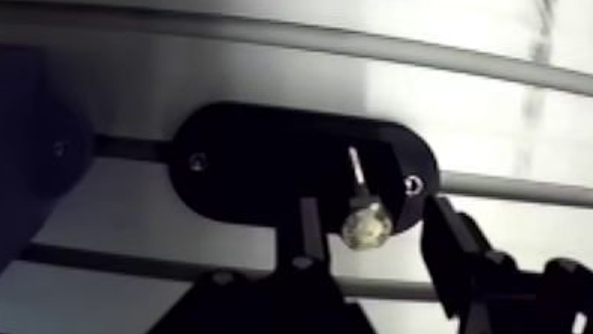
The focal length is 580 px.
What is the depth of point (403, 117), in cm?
22.2
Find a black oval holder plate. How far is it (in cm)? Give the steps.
Pixel: (257, 157)
Edges: (170, 155), (438, 187)
Apparent size = sqrt((438 - 170)^2 + (187 - 155)^2) = 270 px
Actual size ≈ 10.3 cm
Depth = focal length * actual size / apparent size = 580 * 10.3 / 270 = 22.1 cm
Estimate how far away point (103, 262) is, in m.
0.239
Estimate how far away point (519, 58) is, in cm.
21.8
